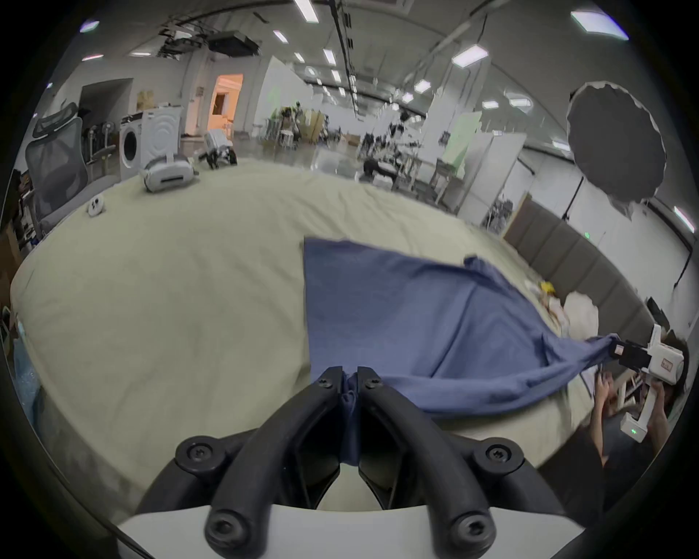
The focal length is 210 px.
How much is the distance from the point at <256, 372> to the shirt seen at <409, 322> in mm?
Approx. 207 millimetres.
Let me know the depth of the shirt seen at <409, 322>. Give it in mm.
Approx. 281 millimetres.
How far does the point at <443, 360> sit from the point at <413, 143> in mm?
Approx. 4282 millimetres.
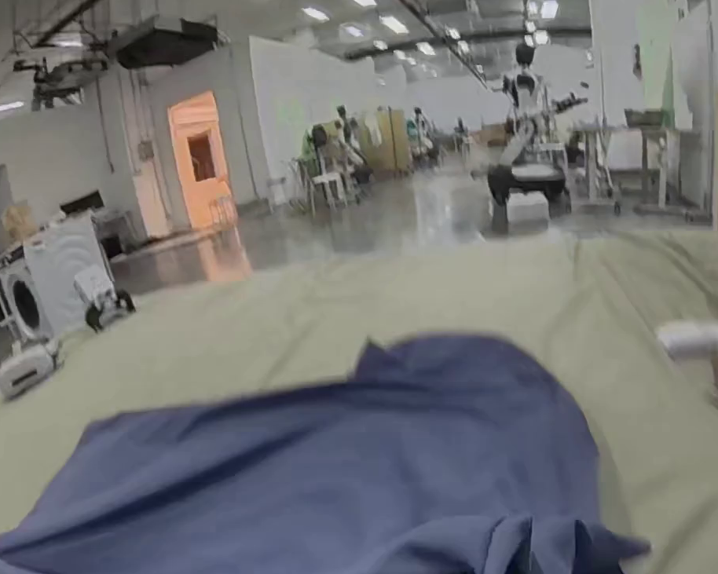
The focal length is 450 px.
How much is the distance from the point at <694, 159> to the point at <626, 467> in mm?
Approx. 3810 millimetres.
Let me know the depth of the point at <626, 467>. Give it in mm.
Approx. 298 millimetres.
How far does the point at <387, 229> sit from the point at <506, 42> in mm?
Approx. 4518 millimetres.
